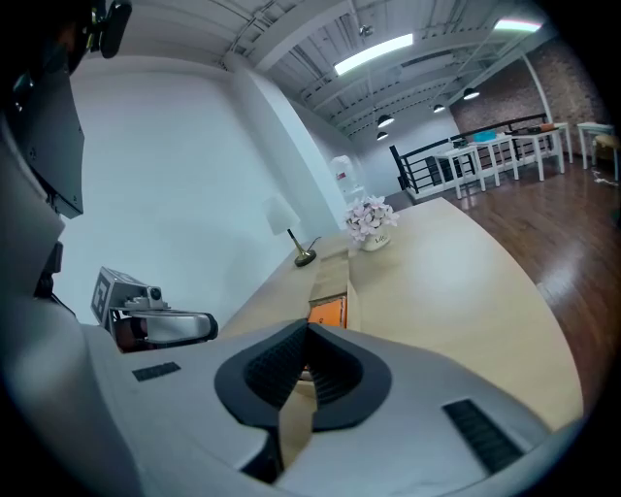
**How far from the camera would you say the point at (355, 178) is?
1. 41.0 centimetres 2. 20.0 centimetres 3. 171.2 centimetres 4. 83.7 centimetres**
3

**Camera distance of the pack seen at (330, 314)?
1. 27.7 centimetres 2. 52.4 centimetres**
1

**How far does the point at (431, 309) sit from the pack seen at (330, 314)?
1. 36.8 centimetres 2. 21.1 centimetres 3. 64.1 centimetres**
2

